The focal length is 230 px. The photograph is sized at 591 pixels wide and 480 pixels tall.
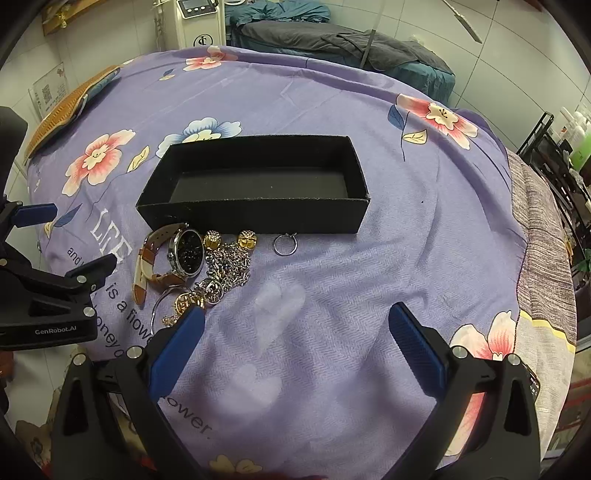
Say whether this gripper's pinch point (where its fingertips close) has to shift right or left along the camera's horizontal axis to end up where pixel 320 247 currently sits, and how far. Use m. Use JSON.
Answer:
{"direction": "right", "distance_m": 0.020}

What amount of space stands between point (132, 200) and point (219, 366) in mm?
209

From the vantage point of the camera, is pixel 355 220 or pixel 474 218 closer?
pixel 355 220

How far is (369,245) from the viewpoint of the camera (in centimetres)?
18.6

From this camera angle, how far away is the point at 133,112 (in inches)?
13.11

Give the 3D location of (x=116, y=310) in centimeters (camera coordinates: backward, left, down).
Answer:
(-15.2, 16.3, 6.5)

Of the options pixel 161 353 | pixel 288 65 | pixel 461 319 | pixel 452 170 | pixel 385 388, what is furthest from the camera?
pixel 288 65

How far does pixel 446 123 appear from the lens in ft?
1.007

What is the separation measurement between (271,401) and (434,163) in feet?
1.052

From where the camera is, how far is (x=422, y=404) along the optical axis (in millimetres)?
111

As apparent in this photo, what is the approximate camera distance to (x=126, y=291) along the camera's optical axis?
163 mm

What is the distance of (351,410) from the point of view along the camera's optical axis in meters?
0.116

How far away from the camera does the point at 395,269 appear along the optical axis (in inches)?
6.65

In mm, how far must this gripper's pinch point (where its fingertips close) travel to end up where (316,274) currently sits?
48

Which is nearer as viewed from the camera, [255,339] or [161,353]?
[161,353]

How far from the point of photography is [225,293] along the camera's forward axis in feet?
0.549

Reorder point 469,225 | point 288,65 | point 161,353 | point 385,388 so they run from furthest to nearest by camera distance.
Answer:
point 288,65
point 469,225
point 385,388
point 161,353

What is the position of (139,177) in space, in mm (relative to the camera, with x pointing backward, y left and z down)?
(-238, 203, -80)

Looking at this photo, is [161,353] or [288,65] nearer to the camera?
[161,353]

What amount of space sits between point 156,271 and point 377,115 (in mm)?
378

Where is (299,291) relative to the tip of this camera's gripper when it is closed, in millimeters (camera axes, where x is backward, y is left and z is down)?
(-37, -3, 2)

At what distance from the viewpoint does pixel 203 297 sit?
162 mm

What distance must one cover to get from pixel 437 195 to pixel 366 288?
0.148 meters

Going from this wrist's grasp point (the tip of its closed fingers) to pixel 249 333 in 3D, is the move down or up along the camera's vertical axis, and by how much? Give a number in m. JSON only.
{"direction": "down", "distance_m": 0.030}

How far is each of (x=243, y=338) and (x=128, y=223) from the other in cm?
17.5

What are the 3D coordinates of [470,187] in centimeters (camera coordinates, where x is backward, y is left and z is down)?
(-23.8, -24.1, -7.2)

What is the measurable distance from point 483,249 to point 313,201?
207mm
